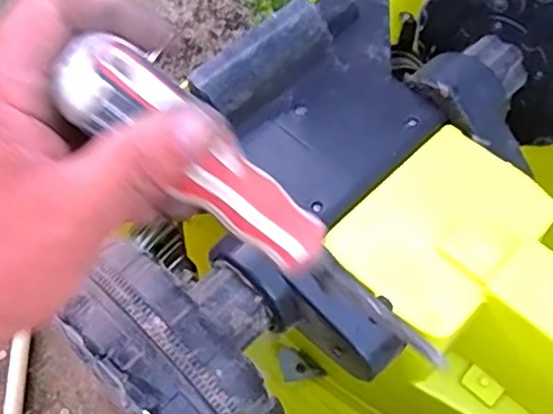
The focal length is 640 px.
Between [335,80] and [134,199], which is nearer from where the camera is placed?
[134,199]

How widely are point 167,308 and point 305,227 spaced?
12.9 centimetres

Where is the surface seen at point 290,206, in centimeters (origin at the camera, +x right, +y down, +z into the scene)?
(0.5, 0.0, 23.6)

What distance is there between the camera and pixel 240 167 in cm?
22.5

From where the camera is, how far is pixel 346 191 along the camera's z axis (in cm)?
44.8

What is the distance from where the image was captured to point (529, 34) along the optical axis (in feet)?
1.63

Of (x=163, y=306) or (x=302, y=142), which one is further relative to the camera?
(x=302, y=142)

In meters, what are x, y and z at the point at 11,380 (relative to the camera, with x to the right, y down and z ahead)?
(-0.328, 0.216, 0.781)

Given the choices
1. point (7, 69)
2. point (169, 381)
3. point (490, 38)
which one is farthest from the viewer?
point (490, 38)

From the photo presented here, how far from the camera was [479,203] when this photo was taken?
459 millimetres

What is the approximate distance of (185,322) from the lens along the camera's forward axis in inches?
13.12

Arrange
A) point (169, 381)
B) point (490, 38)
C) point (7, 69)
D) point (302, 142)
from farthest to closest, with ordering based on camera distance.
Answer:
1. point (490, 38)
2. point (302, 142)
3. point (169, 381)
4. point (7, 69)

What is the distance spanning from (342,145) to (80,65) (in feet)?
0.93

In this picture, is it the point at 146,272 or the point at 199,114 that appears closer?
the point at 199,114

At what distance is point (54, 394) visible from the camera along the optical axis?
2.604 ft

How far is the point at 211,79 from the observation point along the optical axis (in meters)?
0.44

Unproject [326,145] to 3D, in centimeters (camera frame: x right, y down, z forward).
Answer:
(3.6, -4.5, 46.6)

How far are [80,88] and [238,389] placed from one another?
0.618 ft

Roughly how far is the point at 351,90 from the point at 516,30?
13.9cm

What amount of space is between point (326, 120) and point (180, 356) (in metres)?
0.23

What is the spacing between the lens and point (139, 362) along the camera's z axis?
1.055 feet

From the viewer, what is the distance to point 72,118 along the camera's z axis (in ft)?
0.70

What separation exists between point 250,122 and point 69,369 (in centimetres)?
50.6
